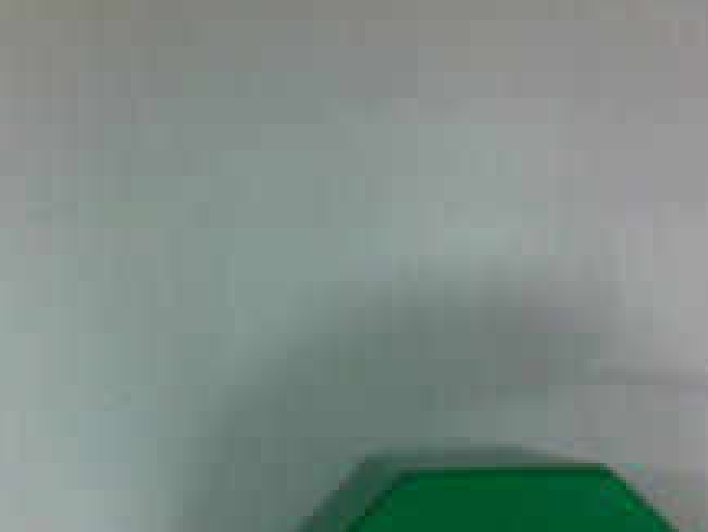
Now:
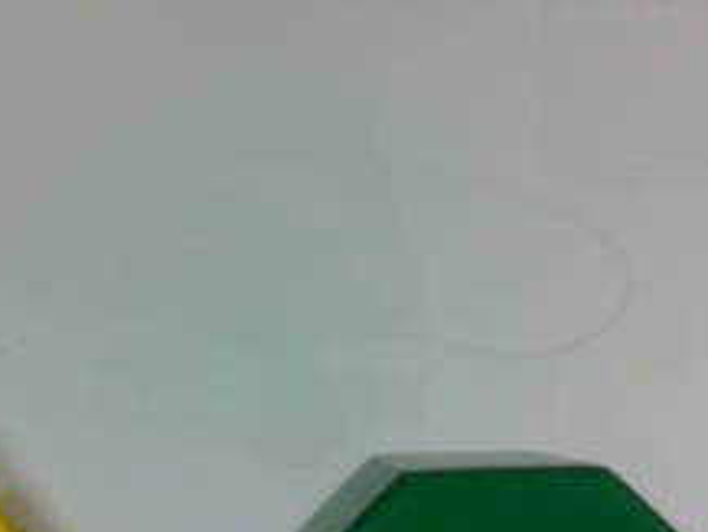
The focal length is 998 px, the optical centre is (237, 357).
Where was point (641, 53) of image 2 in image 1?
out of view
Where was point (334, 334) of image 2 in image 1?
[470, 325]
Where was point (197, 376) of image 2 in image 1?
[139, 429]
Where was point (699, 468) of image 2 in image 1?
out of view
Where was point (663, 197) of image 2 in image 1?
out of view
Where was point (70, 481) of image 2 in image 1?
out of view
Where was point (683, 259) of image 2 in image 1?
out of view
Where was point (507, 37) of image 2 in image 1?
out of view
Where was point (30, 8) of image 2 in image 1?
out of view
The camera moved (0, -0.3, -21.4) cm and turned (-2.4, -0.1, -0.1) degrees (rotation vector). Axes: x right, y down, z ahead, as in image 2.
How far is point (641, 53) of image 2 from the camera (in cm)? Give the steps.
In image 1: out of view, so can't triangulate
Depth ≈ 36.4 cm
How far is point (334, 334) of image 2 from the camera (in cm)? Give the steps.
In image 1: (470, 325)
Lens distortion: small
Without the rotation = (470, 325) rotated by (2.4, 0.1, 0.1) degrees = (472, 283)
Shift in x = 472 - 334 = 138 px
Pixels from centre = 472 - 237 = 235 px
Depth = (focal length * move right - pixels from centre * move ahead) / shift = (998 * 0 - 235 * (-21.4)) / 138 = (0 - (-5029)) / 138 = 5029 / 138 = 36.4 cm
